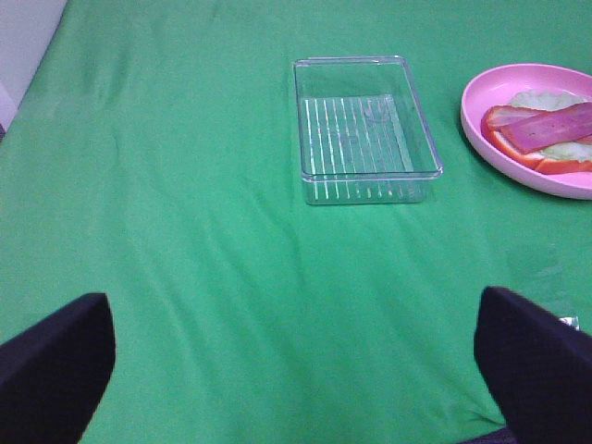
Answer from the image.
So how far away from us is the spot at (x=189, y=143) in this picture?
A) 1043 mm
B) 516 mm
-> B
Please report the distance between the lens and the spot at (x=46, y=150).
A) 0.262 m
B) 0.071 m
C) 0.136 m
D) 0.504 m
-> D
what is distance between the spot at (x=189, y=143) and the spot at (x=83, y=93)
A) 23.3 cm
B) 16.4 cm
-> B
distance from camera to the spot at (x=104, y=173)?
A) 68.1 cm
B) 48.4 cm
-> B
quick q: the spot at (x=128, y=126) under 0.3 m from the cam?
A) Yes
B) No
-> B
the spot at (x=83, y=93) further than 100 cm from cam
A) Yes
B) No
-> B
